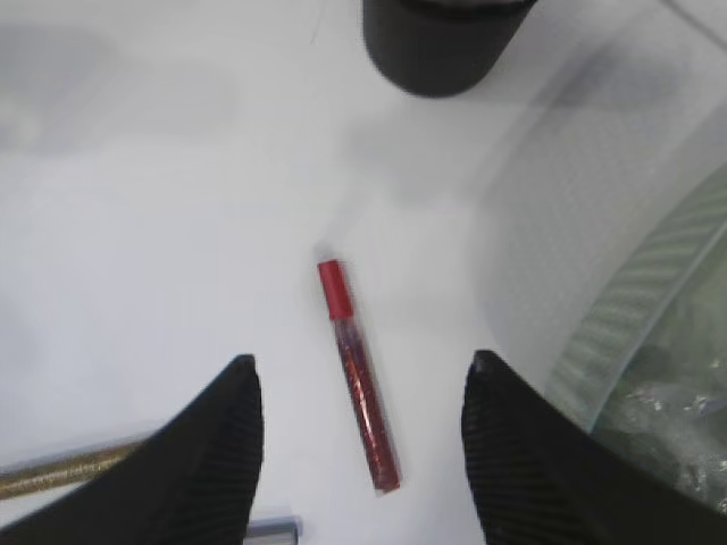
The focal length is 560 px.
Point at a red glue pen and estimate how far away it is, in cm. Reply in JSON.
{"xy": [358, 376], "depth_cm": 30.0}
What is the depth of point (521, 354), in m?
0.310
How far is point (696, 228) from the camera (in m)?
0.233
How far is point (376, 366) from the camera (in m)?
0.311
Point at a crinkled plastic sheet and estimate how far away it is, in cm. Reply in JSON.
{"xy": [670, 421], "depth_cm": 27.1}
